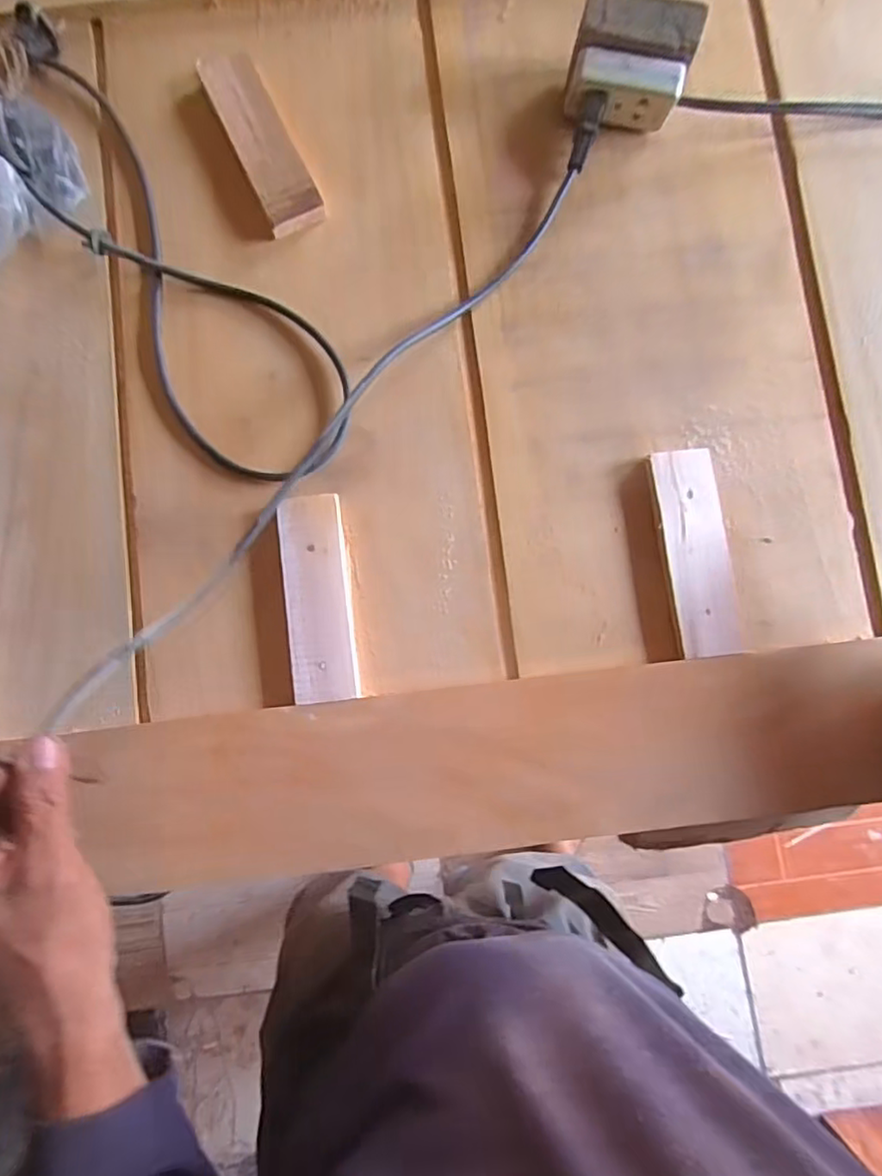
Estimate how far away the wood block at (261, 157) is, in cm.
48.6
